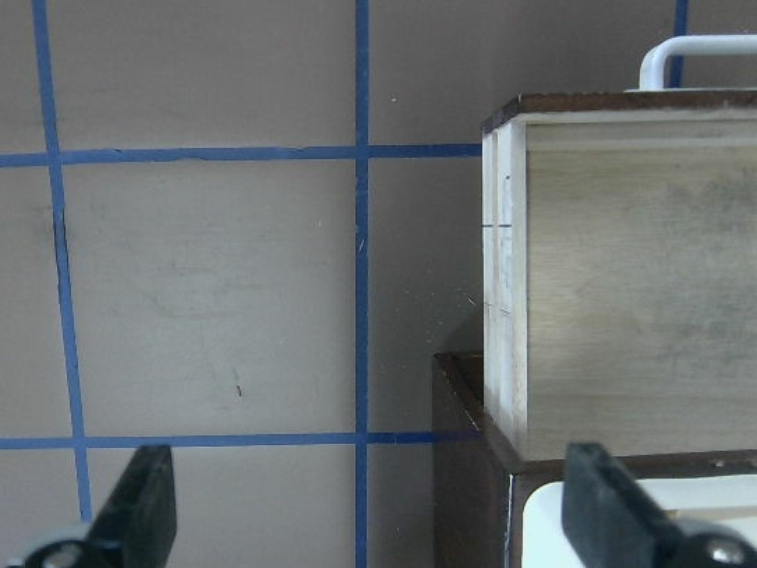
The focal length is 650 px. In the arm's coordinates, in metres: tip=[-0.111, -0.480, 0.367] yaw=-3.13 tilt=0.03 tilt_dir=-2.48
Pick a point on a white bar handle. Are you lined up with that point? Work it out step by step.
White bar handle: pixel (690, 45)
Going straight down, the gripper lands at: (336, 254)
Offset right in the image: about 0.194 m
Offset up in the image: about 0.130 m
Image right, in the arm's axes = (cos(yaw), sin(yaw)) = (cos(-3.13), sin(-3.13)) = (-1.000, -0.012)
Image up, in the arm's axes = (-sin(yaw), cos(yaw)) = (0.012, -1.000)
Move = offset right * image right + offset up * image up = 0.194 * (-1.000, -0.012) + 0.130 * (0.012, -1.000) = (-0.192, -0.132) m
Target = tip + move = (-0.111, -0.480) + (-0.192, -0.132) = (-0.303, -0.612) m
Length of the move = sqrt((-0.192)^2 + (-0.132)^2) = 0.233 m
Lined up (within 0.02 m)? 0.233 >= 0.02, so no
